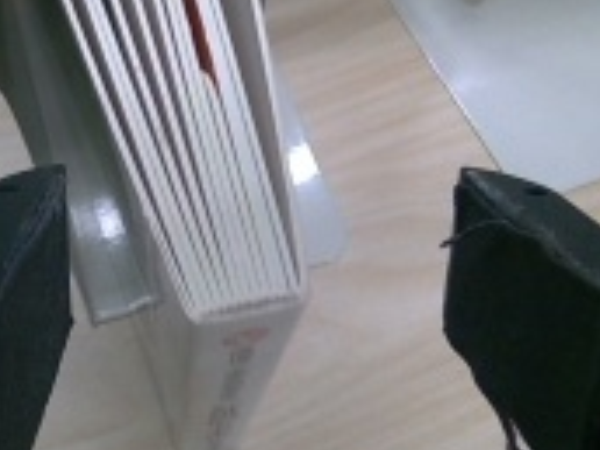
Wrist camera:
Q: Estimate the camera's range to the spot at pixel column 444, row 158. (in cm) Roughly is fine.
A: 27 cm.
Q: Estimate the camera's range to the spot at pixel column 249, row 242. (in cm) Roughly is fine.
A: 10 cm.
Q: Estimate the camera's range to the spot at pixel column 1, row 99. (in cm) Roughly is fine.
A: 25 cm.
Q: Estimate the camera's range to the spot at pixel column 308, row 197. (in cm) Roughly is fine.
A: 25 cm.
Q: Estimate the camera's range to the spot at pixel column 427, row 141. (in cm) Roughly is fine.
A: 27 cm.
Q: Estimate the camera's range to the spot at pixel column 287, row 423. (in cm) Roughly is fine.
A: 22 cm.
